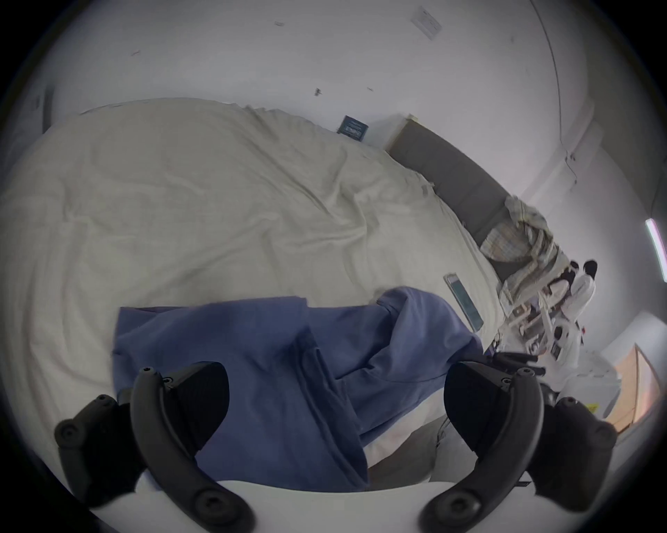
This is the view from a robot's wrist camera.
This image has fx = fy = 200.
<question>The spot at (x=205, y=306) vs the spot at (x=289, y=268), which is nearer the lens?
(A) the spot at (x=289, y=268)
(B) the spot at (x=205, y=306)</question>
<answer>(B)</answer>
<question>The spot at (x=387, y=231): less than 300 mm from camera?
(A) No
(B) Yes</question>
<answer>(A)</answer>
<question>quick q: the spot at (x=346, y=145) farther from cam than the spot at (x=443, y=366)?
(A) Yes
(B) No</question>
<answer>(A)</answer>
<question>Tell which is farther away: the spot at (x=279, y=377) or the spot at (x=292, y=143).
(A) the spot at (x=279, y=377)
(B) the spot at (x=292, y=143)</question>
<answer>(B)</answer>
<question>Please compute the straight-line distance between the spot at (x=292, y=143) and the spot at (x=289, y=268).
(A) 77 mm
(B) 243 mm
(C) 432 mm
(D) 137 mm</question>
<answer>(C)</answer>
